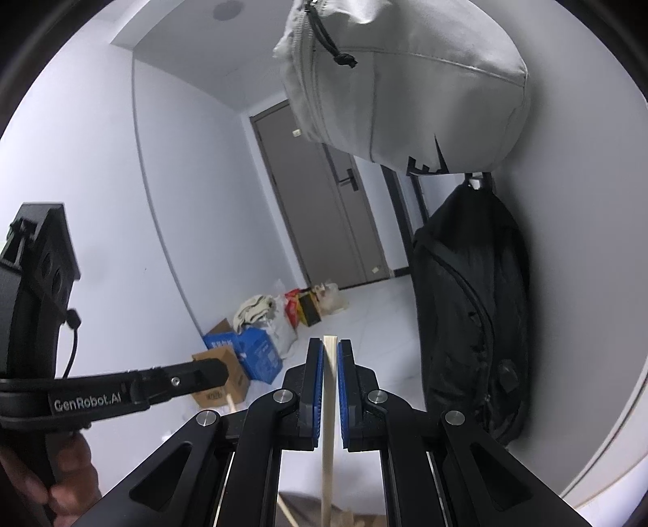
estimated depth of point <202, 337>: 1.24 m
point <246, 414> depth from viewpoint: 0.07 m
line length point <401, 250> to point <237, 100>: 2.30 m
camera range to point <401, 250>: 2.23 m
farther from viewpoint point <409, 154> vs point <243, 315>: point <243, 315>
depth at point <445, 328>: 0.25 m
